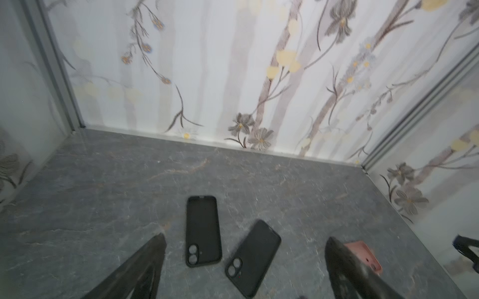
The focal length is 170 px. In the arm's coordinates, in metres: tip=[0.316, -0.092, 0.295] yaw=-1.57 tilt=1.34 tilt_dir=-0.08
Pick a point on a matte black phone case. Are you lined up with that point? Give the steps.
Matte black phone case: at (203, 236)
Spot straight below the gripper: below the picture
Error right in the picture: about 0.006 m
Error up in the picture: about 0.127 m
Picture right, in the arm's axes = (cos(yaw), sin(yaw)) = (cos(-1.57), sin(-1.57)) = (0.001, -1.000)
Picture up, in the arm's axes = (-sin(yaw), cos(yaw)) = (1.000, 0.001)
Move = error right * picture right + error up * picture up = 0.006 * (0.001, -1.000) + 0.127 * (1.000, 0.001) = (0.127, -0.006) m
Target = tip + move = (0.316, -0.092) + (0.127, -0.006) = (0.443, -0.098) m
Length of the move = sqrt(0.127^2 + (-0.006)^2) = 0.127 m
Lined up (within 0.02 m)? 0.127 >= 0.02, so no
